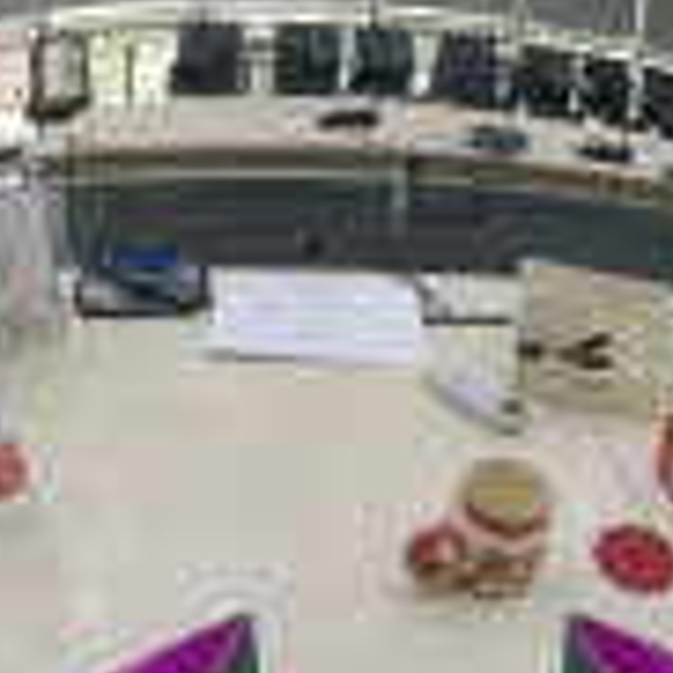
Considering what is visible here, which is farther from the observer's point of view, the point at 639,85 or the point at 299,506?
the point at 639,85

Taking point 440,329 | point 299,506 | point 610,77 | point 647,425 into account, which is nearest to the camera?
point 299,506

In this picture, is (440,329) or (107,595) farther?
(440,329)

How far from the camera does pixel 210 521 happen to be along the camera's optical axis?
584 millimetres

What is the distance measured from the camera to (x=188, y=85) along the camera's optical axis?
14.478 ft

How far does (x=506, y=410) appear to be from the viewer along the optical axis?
0.72m

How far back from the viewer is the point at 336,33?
4680mm

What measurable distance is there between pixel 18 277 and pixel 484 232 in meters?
2.11

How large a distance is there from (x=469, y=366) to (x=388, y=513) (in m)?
0.30

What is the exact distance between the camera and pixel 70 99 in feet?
13.91

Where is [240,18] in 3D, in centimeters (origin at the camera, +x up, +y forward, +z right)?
(255.1, 471.5, -83.3)

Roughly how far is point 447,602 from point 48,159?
192.5 cm

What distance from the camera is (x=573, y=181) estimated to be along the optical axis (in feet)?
6.51

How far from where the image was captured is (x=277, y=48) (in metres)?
4.41

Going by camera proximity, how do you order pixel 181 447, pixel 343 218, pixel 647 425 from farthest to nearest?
1. pixel 343 218
2. pixel 647 425
3. pixel 181 447

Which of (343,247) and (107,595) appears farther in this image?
(343,247)

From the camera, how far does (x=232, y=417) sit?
72.4cm

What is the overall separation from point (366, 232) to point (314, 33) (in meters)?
2.85

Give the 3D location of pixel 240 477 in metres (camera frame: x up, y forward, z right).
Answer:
(-0.140, 0.638, -0.099)

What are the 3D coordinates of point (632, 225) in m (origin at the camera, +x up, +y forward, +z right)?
(0.505, 2.590, 1.275)

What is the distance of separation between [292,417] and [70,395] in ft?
0.92

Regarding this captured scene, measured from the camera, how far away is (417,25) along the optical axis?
5.02 metres

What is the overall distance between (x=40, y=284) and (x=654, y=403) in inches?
31.74
